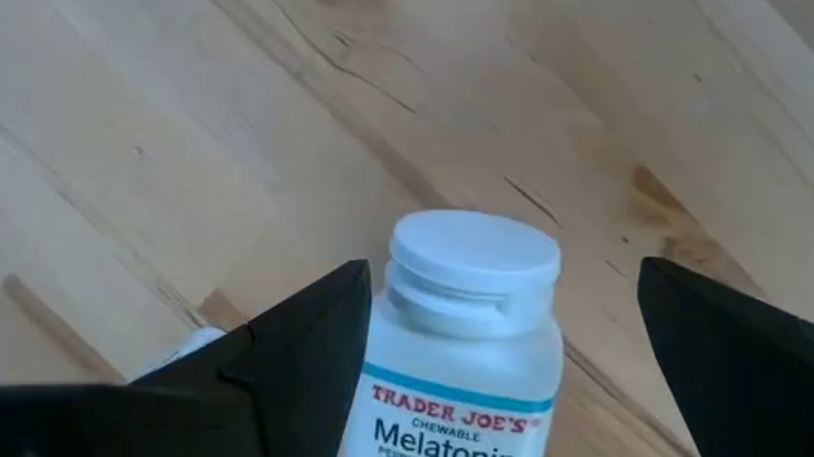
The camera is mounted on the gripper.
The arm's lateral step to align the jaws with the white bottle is 1.2 cm left.
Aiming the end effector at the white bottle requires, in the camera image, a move down.
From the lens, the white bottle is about 10.5 cm away.
